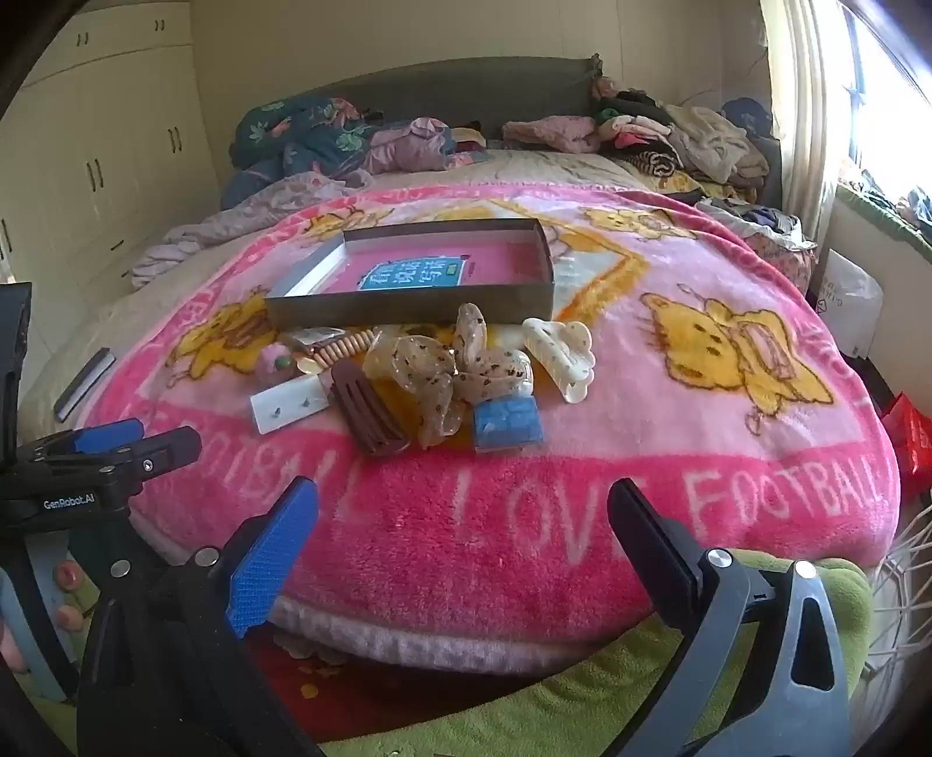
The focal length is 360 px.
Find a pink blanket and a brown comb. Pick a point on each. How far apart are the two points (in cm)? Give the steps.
Pink blanket: pixel (448, 555), depth ≈ 18.9 cm
Brown comb: pixel (377, 432), depth ≈ 24.5 cm
Gap in the image plane ≈ 8.3 cm
Depth gap = 24.5 − 18.9 = 5.6 cm
Distance = √(gap in the image plane² + depth gap²) = √(8.3² + 5.6²) = 10.0 cm
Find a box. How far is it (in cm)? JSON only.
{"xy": [406, 272], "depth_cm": 42.7}
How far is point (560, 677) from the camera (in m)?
0.138
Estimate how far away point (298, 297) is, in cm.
33.0
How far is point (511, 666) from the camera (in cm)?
16.8
